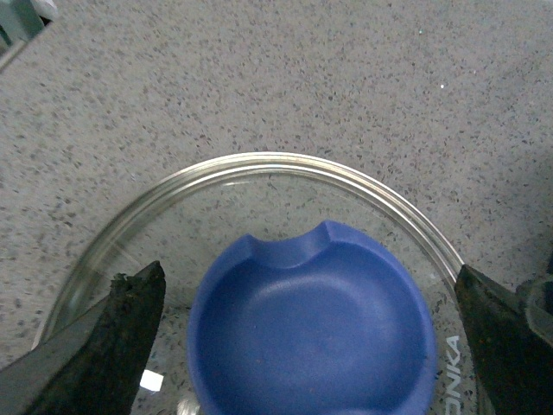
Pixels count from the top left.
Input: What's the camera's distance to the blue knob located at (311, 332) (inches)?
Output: 3.5 in
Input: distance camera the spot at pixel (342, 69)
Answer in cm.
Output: 21.0 cm
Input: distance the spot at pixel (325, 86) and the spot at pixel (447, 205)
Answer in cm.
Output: 9.4 cm
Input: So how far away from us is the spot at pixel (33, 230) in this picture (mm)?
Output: 137 mm
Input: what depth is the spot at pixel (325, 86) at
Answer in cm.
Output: 20.0 cm
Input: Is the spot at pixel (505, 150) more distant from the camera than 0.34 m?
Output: No
